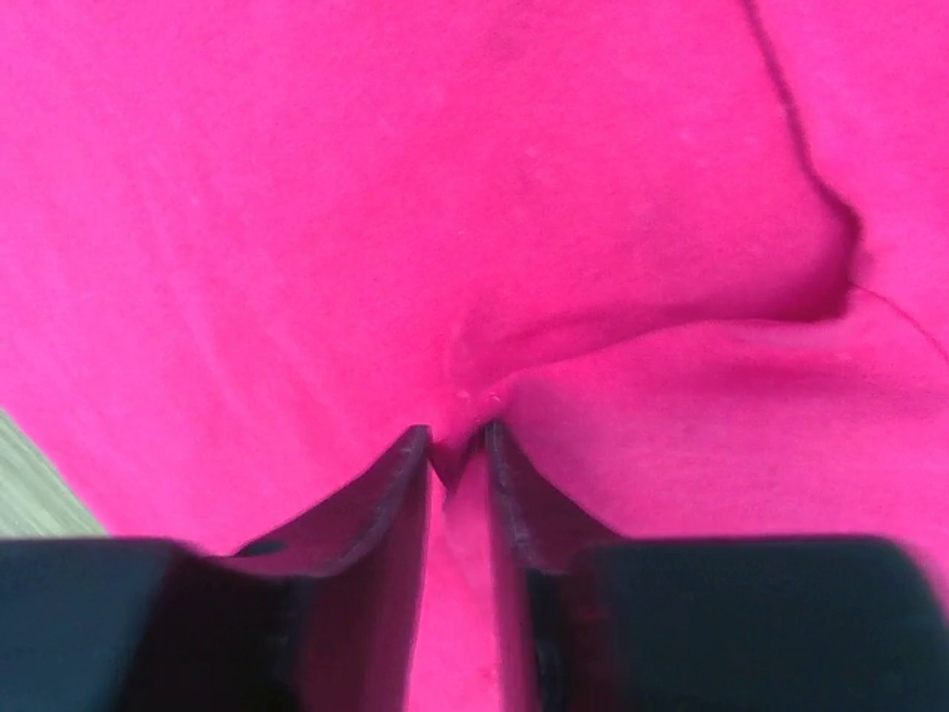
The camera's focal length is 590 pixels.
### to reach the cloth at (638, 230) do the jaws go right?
yes

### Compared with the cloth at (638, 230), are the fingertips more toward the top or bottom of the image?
bottom

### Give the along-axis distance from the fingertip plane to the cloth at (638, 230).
about 3.1 centimeters

